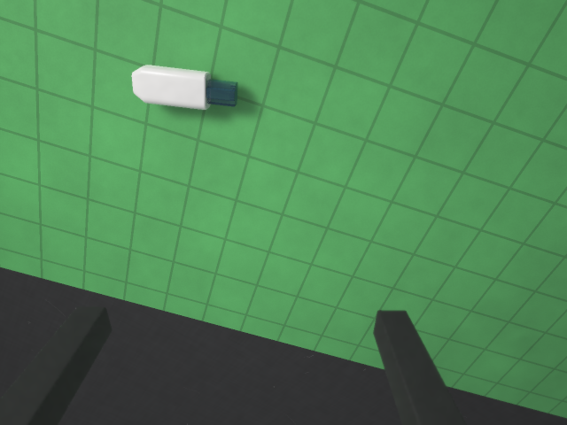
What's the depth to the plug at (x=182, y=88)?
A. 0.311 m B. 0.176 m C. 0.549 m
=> B.
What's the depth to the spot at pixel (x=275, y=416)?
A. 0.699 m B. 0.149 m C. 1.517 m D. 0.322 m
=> D.
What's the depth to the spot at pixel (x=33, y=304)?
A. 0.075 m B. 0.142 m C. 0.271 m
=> C.
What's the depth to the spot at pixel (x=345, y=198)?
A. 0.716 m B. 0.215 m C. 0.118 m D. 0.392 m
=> B.
